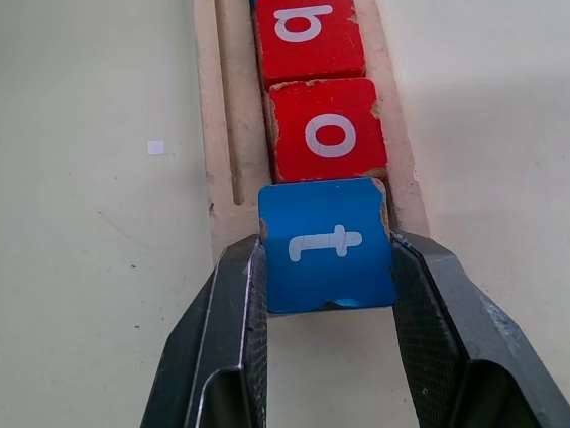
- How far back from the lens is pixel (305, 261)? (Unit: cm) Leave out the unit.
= 9.4
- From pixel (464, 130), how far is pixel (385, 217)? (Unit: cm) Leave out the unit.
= 5.2
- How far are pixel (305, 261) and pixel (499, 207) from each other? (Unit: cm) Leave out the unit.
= 6.5
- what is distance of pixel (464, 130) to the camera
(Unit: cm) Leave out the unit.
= 12.5
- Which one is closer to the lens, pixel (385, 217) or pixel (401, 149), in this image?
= pixel (385, 217)
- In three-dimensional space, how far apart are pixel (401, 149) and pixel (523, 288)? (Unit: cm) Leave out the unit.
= 5.2
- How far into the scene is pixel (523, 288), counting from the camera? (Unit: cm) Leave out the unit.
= 11.1
